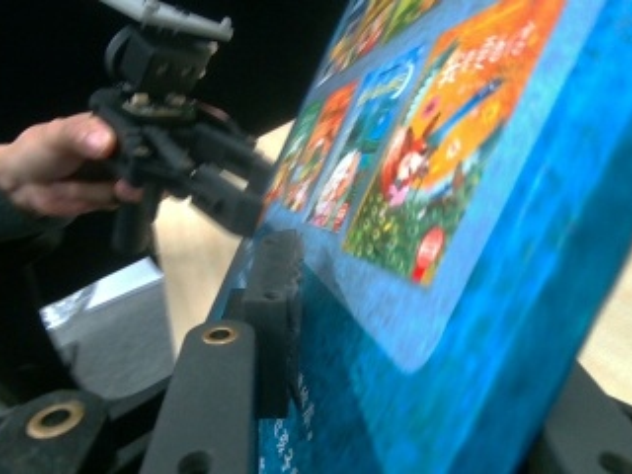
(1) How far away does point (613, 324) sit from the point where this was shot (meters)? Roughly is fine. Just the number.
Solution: 0.21
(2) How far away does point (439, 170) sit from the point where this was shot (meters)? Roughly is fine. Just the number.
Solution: 0.07
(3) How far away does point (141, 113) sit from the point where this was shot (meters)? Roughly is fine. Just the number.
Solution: 0.25
